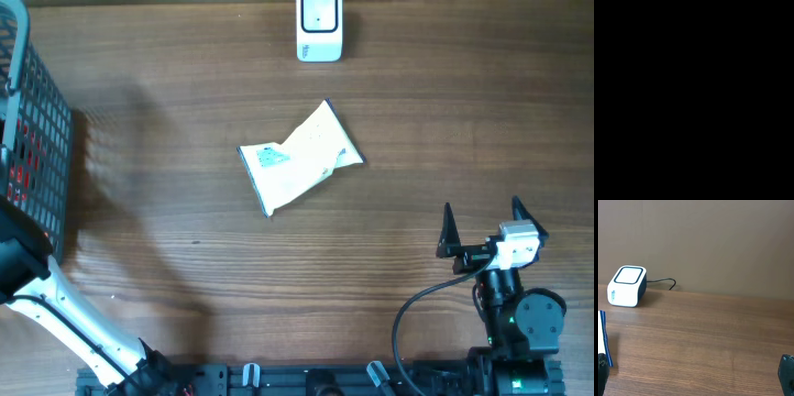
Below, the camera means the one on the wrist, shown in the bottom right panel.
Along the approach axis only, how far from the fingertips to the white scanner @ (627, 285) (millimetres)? Roughly 392 millimetres
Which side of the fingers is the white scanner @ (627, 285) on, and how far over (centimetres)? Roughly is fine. Left: 19 centimetres
